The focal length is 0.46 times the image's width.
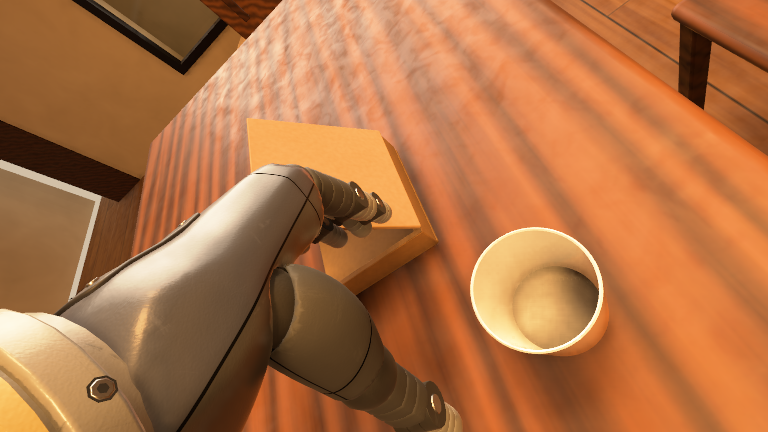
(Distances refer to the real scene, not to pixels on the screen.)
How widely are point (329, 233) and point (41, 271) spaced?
14.389ft

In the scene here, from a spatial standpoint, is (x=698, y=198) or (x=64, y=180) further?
(x=64, y=180)

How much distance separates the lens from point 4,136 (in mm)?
2814

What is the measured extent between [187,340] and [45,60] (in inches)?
139.94

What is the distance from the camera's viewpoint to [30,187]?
3.635 meters

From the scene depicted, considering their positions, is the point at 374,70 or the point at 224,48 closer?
the point at 374,70

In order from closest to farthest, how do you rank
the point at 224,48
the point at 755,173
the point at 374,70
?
1. the point at 755,173
2. the point at 374,70
3. the point at 224,48

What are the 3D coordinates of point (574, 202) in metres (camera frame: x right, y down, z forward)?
(0.155, -0.011, 0.296)

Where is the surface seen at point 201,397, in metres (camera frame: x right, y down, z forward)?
(-0.033, 0.033, 0.067)

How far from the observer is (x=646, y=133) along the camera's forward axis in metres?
0.284

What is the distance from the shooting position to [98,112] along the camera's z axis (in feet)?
9.490

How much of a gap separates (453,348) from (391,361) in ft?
0.666

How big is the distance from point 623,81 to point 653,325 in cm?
20.2

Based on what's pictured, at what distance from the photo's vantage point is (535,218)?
1.017 feet

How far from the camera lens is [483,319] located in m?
0.231

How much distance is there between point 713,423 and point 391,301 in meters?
0.240

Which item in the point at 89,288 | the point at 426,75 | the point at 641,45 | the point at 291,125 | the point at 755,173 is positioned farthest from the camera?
the point at 641,45

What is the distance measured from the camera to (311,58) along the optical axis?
0.662 m

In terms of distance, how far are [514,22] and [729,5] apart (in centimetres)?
45.1

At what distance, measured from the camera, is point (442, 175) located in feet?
1.265

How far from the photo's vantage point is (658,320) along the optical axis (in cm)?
23.7

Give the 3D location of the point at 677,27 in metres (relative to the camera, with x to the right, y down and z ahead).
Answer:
(0.864, -0.555, 1.072)

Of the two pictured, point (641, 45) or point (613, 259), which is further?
point (641, 45)
